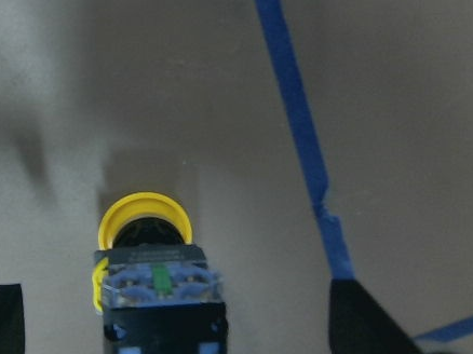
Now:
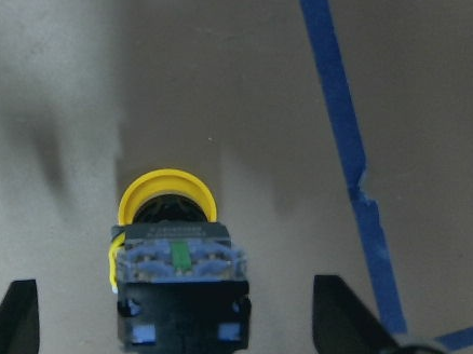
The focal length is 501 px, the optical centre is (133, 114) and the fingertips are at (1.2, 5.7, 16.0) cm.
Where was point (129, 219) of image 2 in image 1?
[109, 243]
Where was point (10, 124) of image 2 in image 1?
out of view
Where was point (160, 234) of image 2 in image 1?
[141, 259]
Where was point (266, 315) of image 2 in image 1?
[240, 330]
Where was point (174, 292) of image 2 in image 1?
[157, 315]
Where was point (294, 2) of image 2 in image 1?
[258, 36]
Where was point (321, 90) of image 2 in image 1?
[285, 115]
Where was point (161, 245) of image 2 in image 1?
[143, 269]
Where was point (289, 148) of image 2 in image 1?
[258, 169]
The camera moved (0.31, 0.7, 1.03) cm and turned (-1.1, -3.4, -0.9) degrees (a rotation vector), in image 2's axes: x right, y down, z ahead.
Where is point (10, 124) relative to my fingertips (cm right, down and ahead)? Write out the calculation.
Match in image 1: out of view, so can't triangulate
Depth by eye ≈ 19.6 cm
Right of the camera = (x − centre x) × depth ÷ focal length = (10 − 133) × 19.6 ÷ 501 = -4.8 cm
Down from the camera = (y − centre y) × depth ÷ focal length = (124 − 114) × 19.6 ÷ 501 = 0.4 cm
Offset = (right, down, depth) − fingertips = (-4.8, 0.4, 19.6) − (1.2, 5.7, 16.0) = (-6.0, -5.3, 3.6) cm
Would the fingertips close on that exact spot? no
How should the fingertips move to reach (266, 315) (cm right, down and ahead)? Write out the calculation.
Match in image 1: (240, 330)
Lens distortion: small
Without the rotation = (240, 330) rotated by (1.1, 3.4, 0.9) degrees = (267, 324)
Disparity in y = 324 − 315 = 9 px, too small to triangulate
Depth by eye ≈ 21.8 cm
Right of the camera = (x − centre x) × depth ÷ focal length = (266 − 133) × 21.8 ÷ 501 = 5.8 cm
Down from the camera = (y − centre y) × depth ÷ focal length = (315 − 114) × 21.8 ÷ 501 = 8.7 cm
Offset = (right, down, depth) − fingertips = (5.8, 8.7, 21.8) − (1.2, 5.7, 16.0) = (4.6, 3.0, 5.8) cm
Would the fingertips close on that exact spot? no
